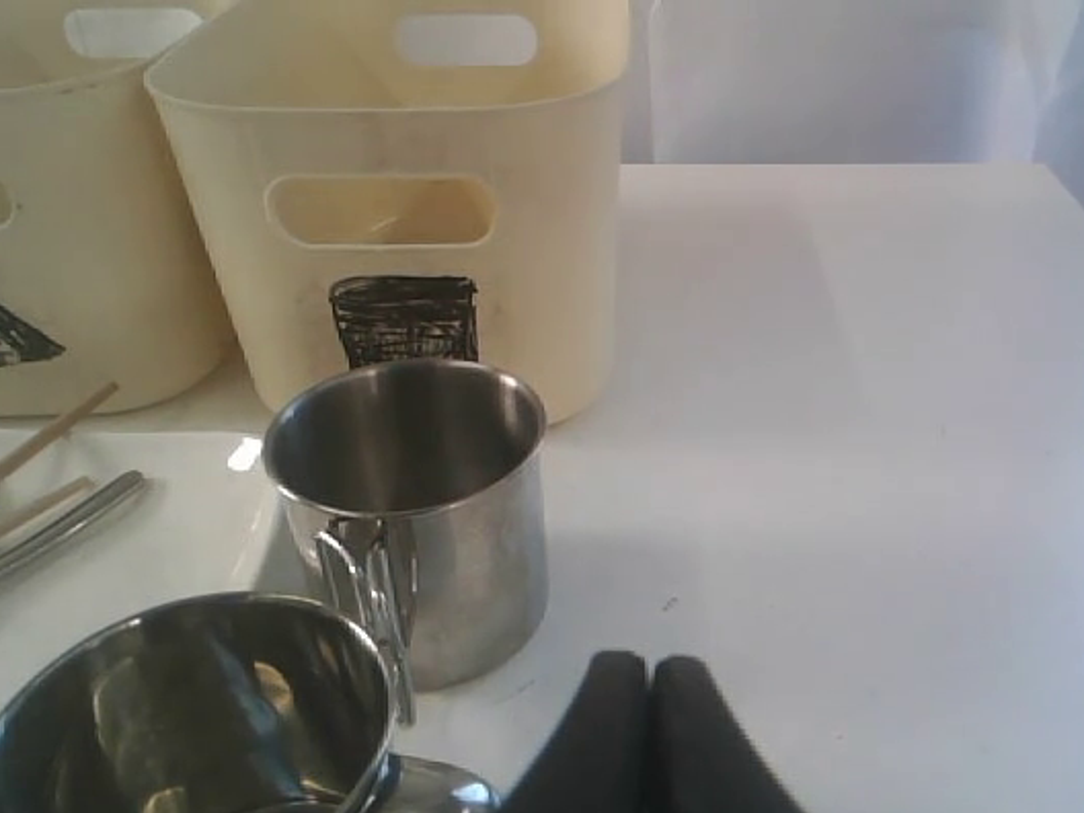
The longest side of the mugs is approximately twelve centimetres.
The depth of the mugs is thirty centimetres.
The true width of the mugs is eight centimetres.
